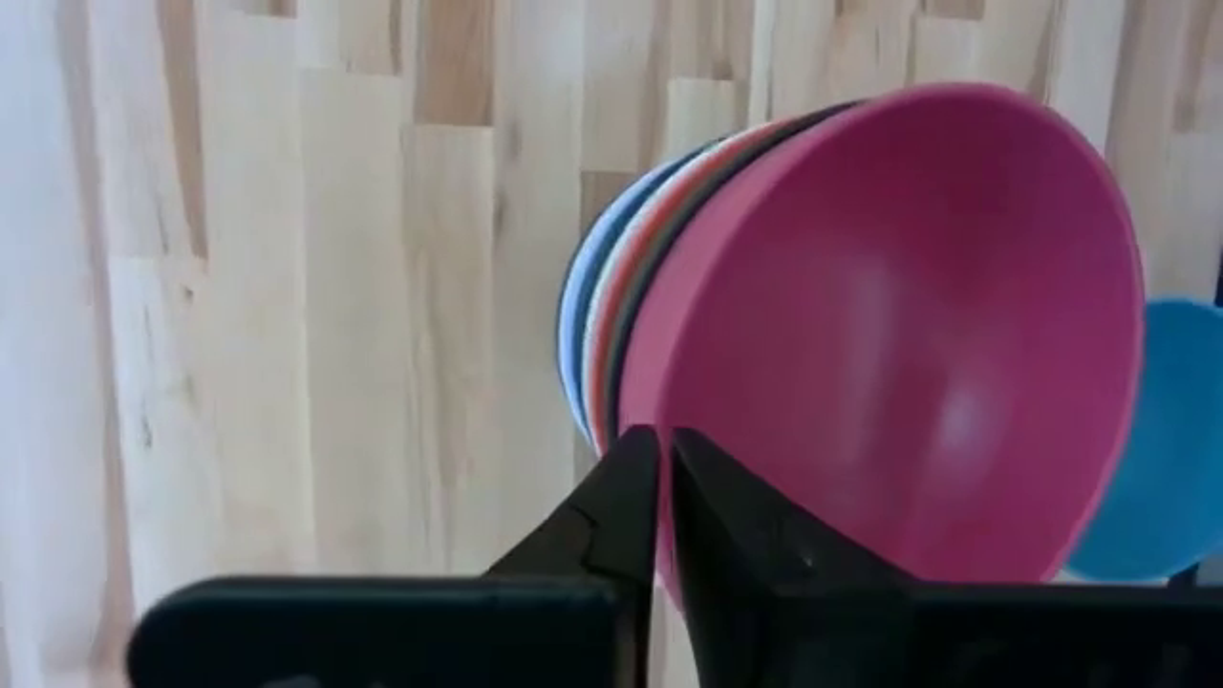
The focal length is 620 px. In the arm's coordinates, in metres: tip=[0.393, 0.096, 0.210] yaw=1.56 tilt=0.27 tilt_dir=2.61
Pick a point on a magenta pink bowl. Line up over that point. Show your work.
Magenta pink bowl: at (889, 323)
Spot straight below the gripper: (578, 337)
Offset right in the image ≈ 0.080 m
Offset up in the image ≈ 0.017 m
Image right, in the arm's axes = (cos(yaw), sin(yaw)) = (cos(1.56), sin(1.56)) = (0.011, 1.000)
Image up, in the arm's axes = (-sin(yaw), cos(yaw)) = (-1.000, 0.011)
Move = offset right · image right + offset up · image up = 0.080 · (0.011, 1.000) + 0.017 · (-1.000, 0.011) = (-0.016, 0.080) m
Target = tip + move = (0.393, 0.096) + (-0.016, 0.080) = (0.377, 0.176) m
Length of the move = √((-0.016)² + 0.080²) = 0.082 m
Already lined up (within 0.02 m)? 0.082 ≥ 0.02, so no
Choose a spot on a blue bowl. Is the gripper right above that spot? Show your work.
Blue bowl: at (1153, 534)
Spot straight below the gripper: (578, 337)
Offset right in the image ≈ 0.333 m
Offset up in the image ≈ -0.119 m
Image right, in the arm's axes = (cos(yaw), sin(yaw)) = (cos(1.56), sin(1.56)) = (0.011, 1.000)
Image up, in the arm's axes = (-sin(yaw), cos(yaw)) = (-1.000, 0.011)
Move = offset right · image right + offset up · image up = 0.333 · (0.011, 1.000) + (-0.119) · (-1.000, 0.011) = (0.123, 0.332) m
Target = tip + move = (0.393, 0.096) + (0.123, 0.332) = (0.516, 0.428) m
Length of the move = √(0.123² + 0.332²) = 0.354 m
Lined up (within 0.02 m)? 0.354 ≥ 0.02, so no
